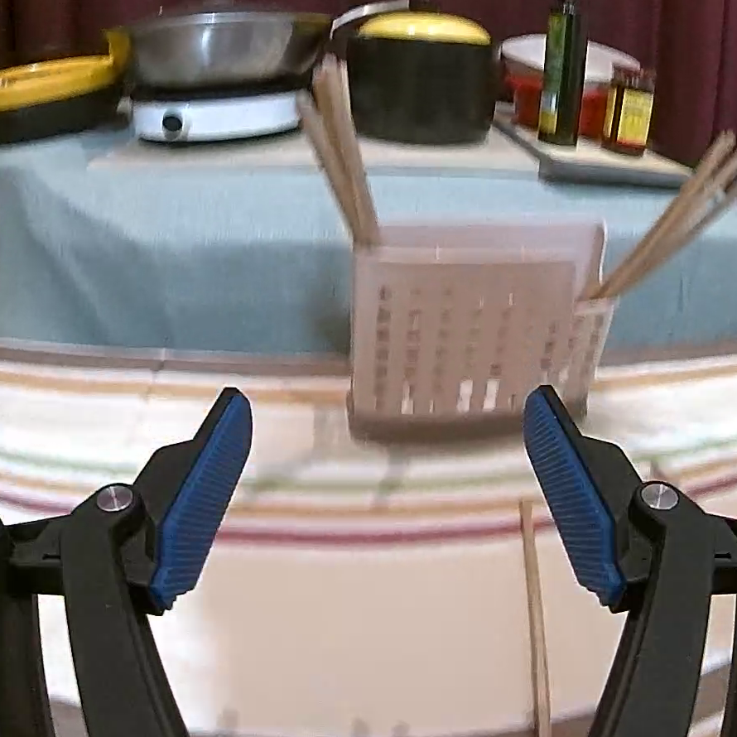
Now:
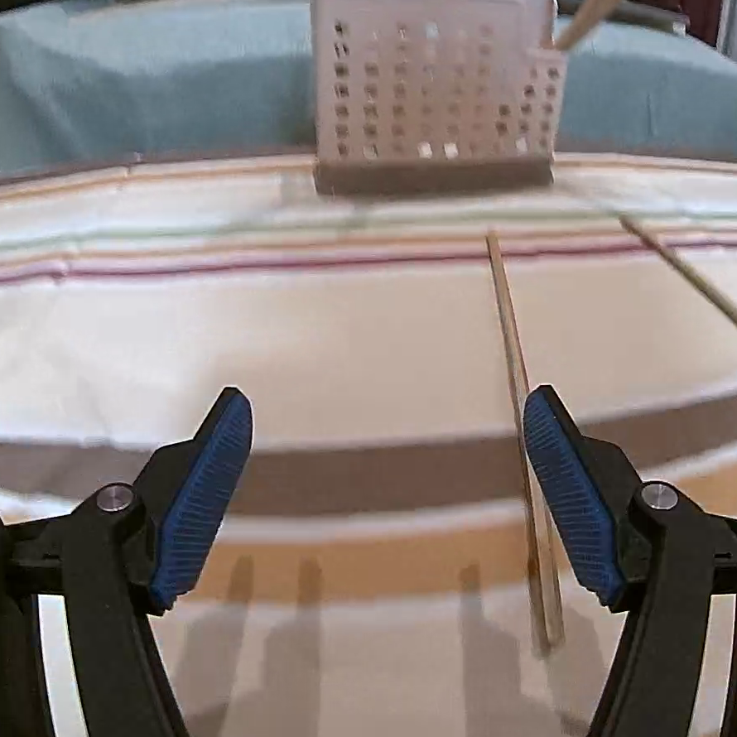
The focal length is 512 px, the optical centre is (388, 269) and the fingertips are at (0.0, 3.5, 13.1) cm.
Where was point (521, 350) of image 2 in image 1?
[544, 643]
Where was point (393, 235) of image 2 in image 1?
[428, 502]
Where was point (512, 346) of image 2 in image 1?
[537, 637]
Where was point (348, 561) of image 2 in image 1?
out of view
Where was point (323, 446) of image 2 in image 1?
out of view
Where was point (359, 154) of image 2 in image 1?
[396, 409]
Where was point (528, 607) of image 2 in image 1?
out of view
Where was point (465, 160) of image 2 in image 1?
[503, 411]
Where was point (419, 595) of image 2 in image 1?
out of view
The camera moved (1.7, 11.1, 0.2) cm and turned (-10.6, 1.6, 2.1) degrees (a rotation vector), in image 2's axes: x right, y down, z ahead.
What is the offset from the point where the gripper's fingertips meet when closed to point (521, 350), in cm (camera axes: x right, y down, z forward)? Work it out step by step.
Same point in image 1: (544, 643)
Lens distortion: too large to triangulate
Depth by eye ≈ 23.7 cm
Right of the camera ≈ 6.3 cm
Down from the camera ≈ 3.9 cm
Offset = (right, down, depth) − fingertips = (6.3, 3.9, 23.7) − (0.0, 3.5, 13.1) = (6.3, 0.4, 10.6) cm
If I closed now, would that point be between the fingertips? no
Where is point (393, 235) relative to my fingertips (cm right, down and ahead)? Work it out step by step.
Same point in image 1: (428, 502)
Lens distortion: too large to triangulate
Depth by eye ≈ 32.3 cm
Right of the camera = (x − centre x) × depth / focal length = (393 − 388) × 32.3 / 512 = 0.3 cm
Down from the camera = (y − centre y) × depth / focal length = (235 − 269) × 32.3 / 512 = -2.1 cm
Offset = (right, down, depth) − fingertips = (0.3, -2.1, 32.3) − (0.0, 3.5, 13.1) = (0.3, -5.6, 19.2) cm
If I closed now, would that point be between the fingertips? no
